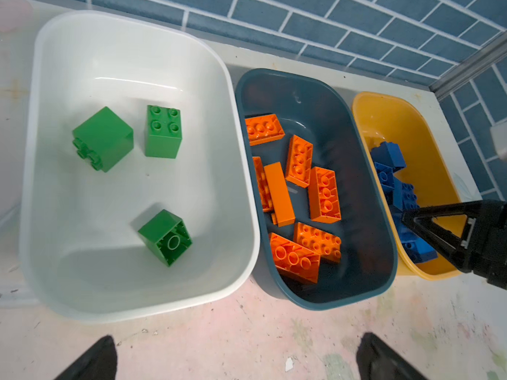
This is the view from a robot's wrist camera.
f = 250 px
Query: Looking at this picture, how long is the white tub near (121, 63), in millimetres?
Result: 245
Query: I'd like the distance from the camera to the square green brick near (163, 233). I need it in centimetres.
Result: 21.4
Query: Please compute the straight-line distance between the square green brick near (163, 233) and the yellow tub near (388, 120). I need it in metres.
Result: 0.390
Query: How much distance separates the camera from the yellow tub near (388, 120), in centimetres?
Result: 39.9
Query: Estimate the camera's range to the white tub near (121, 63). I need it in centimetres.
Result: 26.1
